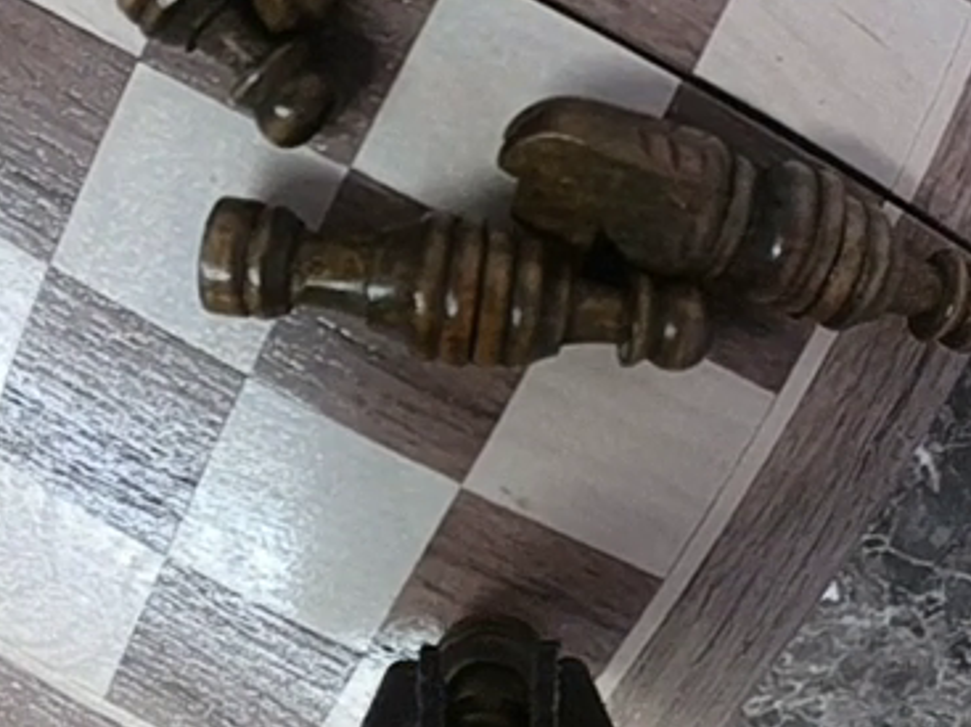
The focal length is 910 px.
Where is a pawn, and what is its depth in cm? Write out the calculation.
Pixel: (480, 294)
Edges: (203, 236), (707, 347)
Apparent size = sqrt((707 - 203)**2 + (347 - 236)**2) = 516 px
Real size ~ 5.7 cm
Depth = focal length * real size / apparent size = 910 * 5.7 / 516 = 10.1 cm
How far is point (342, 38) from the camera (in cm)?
10.7
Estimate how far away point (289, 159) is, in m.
0.109
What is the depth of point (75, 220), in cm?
11.0
